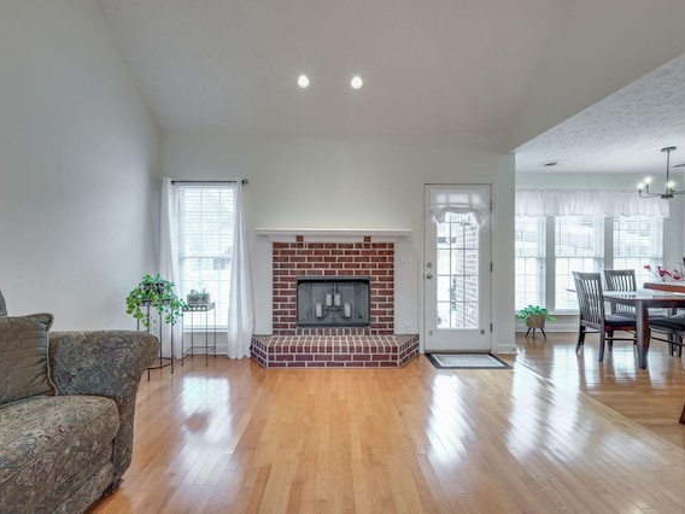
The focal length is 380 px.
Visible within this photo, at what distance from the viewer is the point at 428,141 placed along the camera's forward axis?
4454 mm

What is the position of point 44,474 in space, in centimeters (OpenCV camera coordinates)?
(-103, 75, 128)

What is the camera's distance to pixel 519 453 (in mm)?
2200

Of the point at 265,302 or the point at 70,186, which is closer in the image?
the point at 70,186

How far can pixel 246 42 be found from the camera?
3.51 m

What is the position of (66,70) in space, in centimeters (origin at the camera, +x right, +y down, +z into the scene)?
(-207, -140, 278)

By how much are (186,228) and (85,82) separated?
173cm

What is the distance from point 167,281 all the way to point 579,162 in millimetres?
5176

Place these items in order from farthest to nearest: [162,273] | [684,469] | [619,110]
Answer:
[162,273]
[619,110]
[684,469]

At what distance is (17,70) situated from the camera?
7.58 feet

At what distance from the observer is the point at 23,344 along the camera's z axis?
1.63m

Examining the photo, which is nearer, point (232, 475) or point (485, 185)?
point (232, 475)

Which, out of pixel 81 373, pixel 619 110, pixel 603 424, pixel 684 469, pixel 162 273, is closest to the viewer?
pixel 81 373

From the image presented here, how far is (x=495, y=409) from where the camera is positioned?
2.83m

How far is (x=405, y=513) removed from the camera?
5.47 feet

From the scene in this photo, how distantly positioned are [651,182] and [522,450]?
5314 mm

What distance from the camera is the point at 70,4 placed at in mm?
2825

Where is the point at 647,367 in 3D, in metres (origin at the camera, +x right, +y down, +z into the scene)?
(3.04, 1.10, 3.84)

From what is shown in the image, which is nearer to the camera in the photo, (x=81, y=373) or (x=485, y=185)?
(x=81, y=373)

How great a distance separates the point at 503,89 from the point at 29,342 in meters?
4.40

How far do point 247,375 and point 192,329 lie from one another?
1045 mm

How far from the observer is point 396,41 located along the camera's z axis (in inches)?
139

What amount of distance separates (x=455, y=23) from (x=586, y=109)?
1.36m
